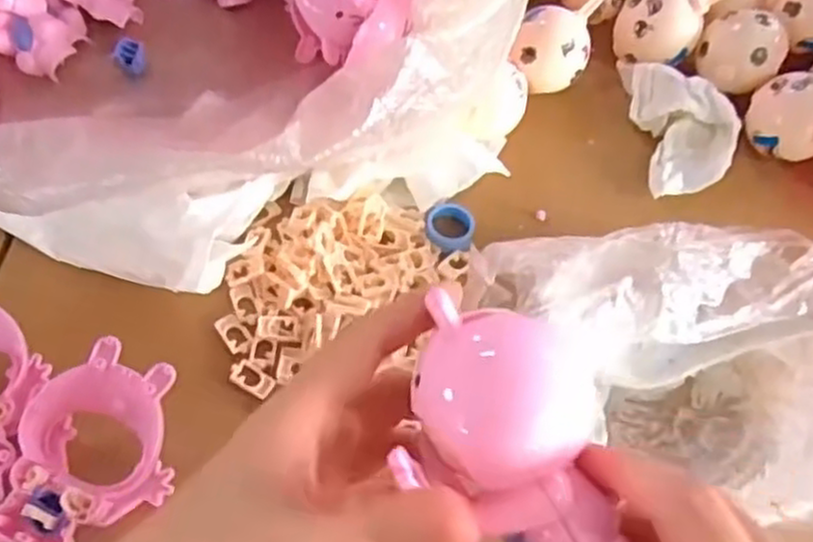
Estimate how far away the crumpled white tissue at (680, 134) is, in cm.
45.4
